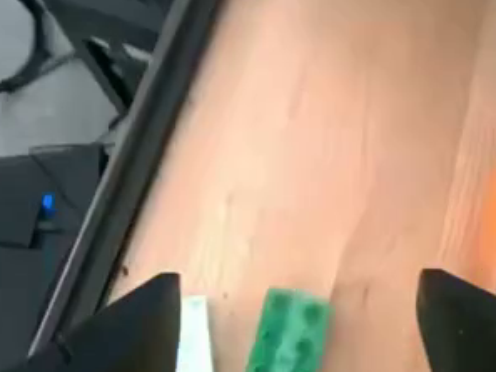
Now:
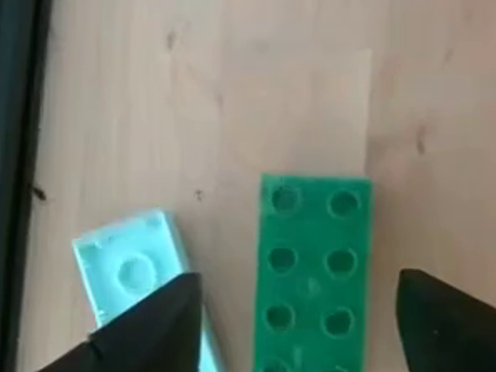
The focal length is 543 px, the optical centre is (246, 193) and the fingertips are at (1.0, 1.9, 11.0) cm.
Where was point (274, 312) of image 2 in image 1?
[259, 369]
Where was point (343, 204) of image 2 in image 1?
[312, 313]
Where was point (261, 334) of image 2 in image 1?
out of view
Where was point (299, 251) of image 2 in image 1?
[282, 335]
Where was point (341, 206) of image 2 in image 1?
[311, 313]
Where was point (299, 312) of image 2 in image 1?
[274, 371]
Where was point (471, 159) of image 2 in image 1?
[392, 311]
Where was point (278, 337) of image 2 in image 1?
out of view
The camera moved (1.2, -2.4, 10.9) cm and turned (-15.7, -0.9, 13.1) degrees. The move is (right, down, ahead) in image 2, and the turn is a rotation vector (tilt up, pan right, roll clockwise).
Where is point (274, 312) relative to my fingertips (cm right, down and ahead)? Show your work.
Same point in image 1: (259, 369)
Lens distortion: small
With the camera's turn undone = (259, 369) rotated by (15.7, 0.9, -13.1) degrees = (288, 208)
Shift in y = 208 - 312 = -104 px
Pixels from centre = 208 - 193 = 15 px
Depth = (focal length · move down - pixels from centre · move ahead) / shift = (543 · (-2.4) - 15 · 10.9) / (-104) = (-1303.2 - 163.5) / (-104) = -1466.7 / (-104) = 14.1 cm
Right of the camera = (x - centre x) · depth / focal length = (274 - 246) · 14.1 / 543 = 0.7 cm
Down from the camera = (y - centre y) · depth / focal length = (312 - 193) · 14.1 / 543 = 3.1 cm
From the fingertips = (right, down, depth) - fingertips = (0.7, 3.1, 14.1) - (1.0, 1.9, 11.0) = (-0.3, 1.2, 3.1) cm
Would closing now pinch that exact spot? no
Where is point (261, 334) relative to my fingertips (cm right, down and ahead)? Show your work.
Same point in image 1: out of view, so can't triangulate
Depth by eye ≈ 14.5 cm
Right of the camera = (x - centre x) · depth / focal length = (261 - 246) · 14.5 / 543 = 0.4 cm
Down from the camera = (y - centre y) · depth / focal length = (334 - 193) · 14.5 / 543 = 3.8 cm
From the fingertips = (right, down, depth) - fingertips = (0.4, 3.8, 14.5) - (1.0, 1.9, 11.0) = (-0.6, 1.9, 3.5) cm
Would closing now pinch that exact spot? no
